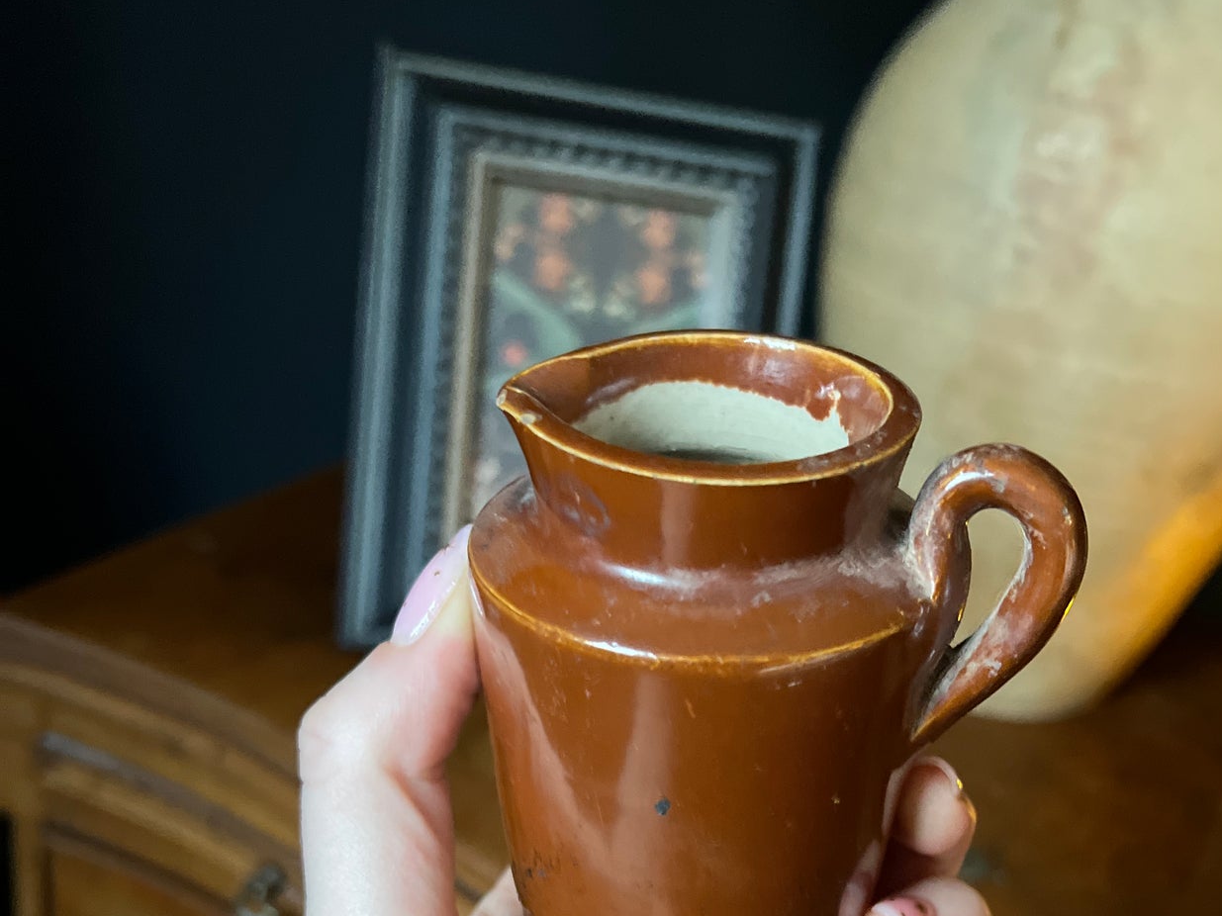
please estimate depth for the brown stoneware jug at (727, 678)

Its depth is about 0.208 m.

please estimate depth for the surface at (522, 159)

Its depth is about 0.333 m.

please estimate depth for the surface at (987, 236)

Its depth is about 0.306 m.

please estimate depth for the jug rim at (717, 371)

Its depth is about 0.230 m.

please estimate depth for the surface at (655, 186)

Its depth is about 0.334 m.

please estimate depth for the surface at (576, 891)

Its depth is about 0.234 m.

